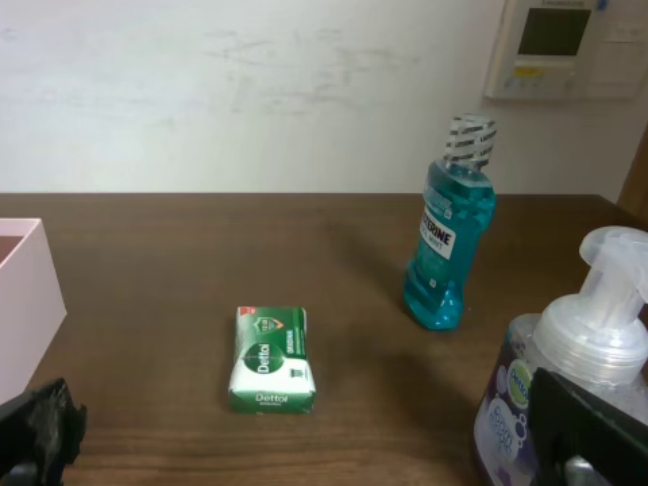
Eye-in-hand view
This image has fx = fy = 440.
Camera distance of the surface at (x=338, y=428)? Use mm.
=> 292 mm
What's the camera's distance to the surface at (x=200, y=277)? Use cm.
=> 43.0 cm
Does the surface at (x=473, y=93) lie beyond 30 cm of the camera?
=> yes
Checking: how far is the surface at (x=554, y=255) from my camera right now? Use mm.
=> 535 mm
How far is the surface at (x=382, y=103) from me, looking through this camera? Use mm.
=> 594 mm
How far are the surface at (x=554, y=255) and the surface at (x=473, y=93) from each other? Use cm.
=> 23.9 cm
